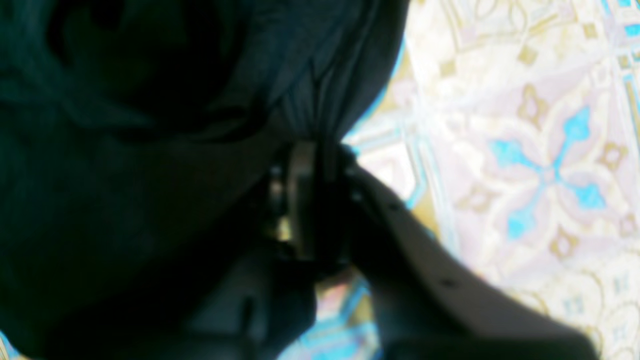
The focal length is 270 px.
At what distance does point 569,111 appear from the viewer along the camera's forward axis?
11.1 cm

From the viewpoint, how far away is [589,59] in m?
0.11

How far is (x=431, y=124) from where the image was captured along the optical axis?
0.11 metres

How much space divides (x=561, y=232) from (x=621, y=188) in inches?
1.24

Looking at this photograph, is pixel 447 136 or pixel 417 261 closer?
pixel 417 261

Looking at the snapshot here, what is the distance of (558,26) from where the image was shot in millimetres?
109

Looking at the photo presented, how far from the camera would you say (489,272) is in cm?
11.6

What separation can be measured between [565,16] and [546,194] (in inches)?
2.84

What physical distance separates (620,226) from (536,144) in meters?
0.05

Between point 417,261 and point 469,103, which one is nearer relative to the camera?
point 417,261

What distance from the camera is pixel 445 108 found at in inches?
4.35

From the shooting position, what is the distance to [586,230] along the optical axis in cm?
11.5

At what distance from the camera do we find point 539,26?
0.11 metres

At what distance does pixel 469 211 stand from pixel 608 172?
6.1 centimetres

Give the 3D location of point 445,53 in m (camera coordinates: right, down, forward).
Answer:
(0.050, -0.050, 0.109)

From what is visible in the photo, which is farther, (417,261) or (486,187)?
(486,187)

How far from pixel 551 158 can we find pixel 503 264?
48mm

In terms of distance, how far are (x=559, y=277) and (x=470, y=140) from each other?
2.82 inches

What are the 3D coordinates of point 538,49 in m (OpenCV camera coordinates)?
(0.088, -0.053, 0.109)

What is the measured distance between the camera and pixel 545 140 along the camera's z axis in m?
0.11

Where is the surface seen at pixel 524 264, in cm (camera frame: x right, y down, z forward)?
(8.7, 3.6, 11.6)
